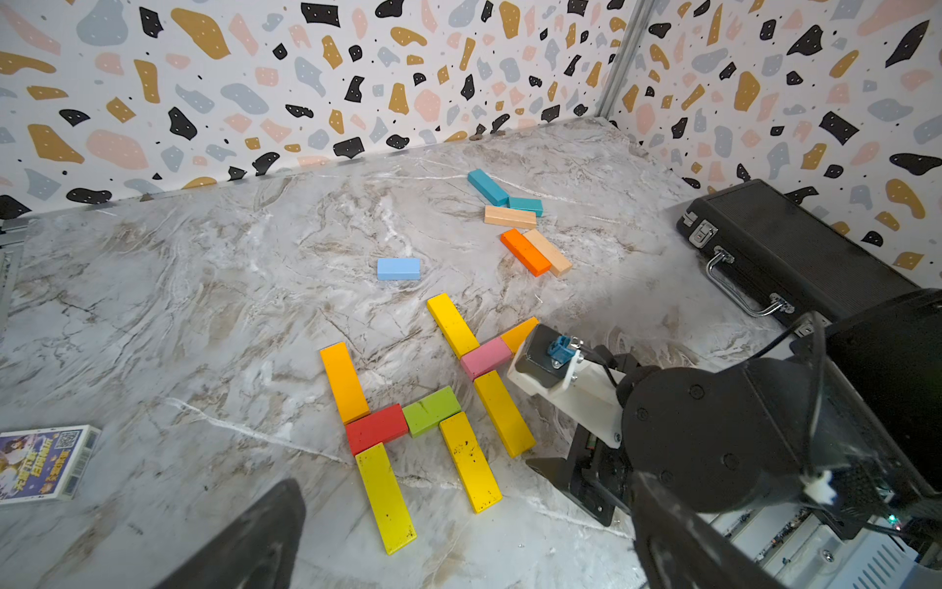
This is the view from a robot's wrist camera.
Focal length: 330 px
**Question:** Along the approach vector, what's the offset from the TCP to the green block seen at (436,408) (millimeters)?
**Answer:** 216 mm in the pointing direction.

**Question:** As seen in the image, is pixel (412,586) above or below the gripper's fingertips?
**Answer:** In the image, pixel (412,586) is below the gripper's fingertips.

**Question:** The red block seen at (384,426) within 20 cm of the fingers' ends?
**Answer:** No.

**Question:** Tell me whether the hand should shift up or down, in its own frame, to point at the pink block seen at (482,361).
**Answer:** In the gripper's own frame, pointing straight at the pink block seen at (482,361) requires the gripper to move down.

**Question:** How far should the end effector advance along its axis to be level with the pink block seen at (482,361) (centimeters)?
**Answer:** 26.8 cm or so.

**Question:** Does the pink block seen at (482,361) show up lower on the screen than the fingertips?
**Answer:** No.

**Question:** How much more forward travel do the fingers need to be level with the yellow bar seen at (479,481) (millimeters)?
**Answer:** The yellow bar seen at (479,481) is 157 mm ahead.

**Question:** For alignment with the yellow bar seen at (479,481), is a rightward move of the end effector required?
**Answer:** Yes.

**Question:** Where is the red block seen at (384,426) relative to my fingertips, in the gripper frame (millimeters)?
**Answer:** The fingertips will meet the red block seen at (384,426) after a gripper-frame move of 85 mm to the left, 174 mm down and 195 mm forward.

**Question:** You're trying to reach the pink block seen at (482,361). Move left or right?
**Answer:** From what I can see, right.

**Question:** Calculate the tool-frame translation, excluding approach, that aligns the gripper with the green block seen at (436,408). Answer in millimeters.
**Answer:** In the gripper's frame, pointing the fingers straight at the green block seen at (436,408) calls for a shift of 31 mm to the left and 170 mm down.

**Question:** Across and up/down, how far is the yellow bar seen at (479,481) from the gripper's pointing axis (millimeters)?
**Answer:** The alignment correction needed for the yellow bar seen at (479,481) in the gripper's own frame is 14 mm to the right and 205 mm down.

